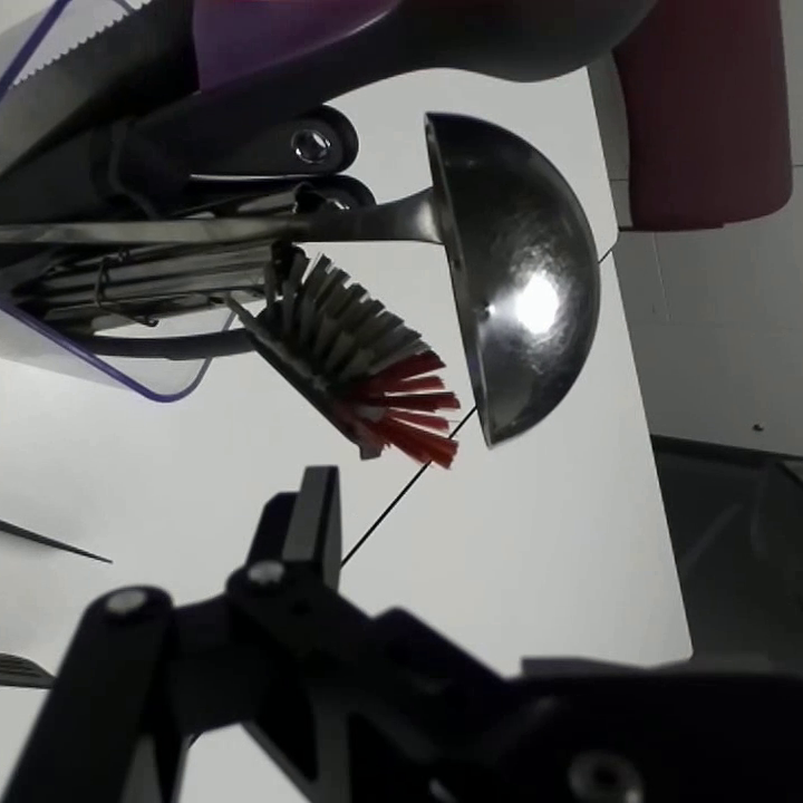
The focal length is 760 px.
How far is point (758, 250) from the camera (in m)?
1.63
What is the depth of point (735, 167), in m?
1.27
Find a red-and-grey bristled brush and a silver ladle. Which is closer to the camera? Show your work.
Red-and-grey bristled brush: pixel (359, 364), depth ~ 23.5 cm
Silver ladle: pixel (497, 210), depth ~ 17.2 cm
Comparison: 17.2 < 23.5
Answer: silver ladle
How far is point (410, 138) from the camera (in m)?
0.59
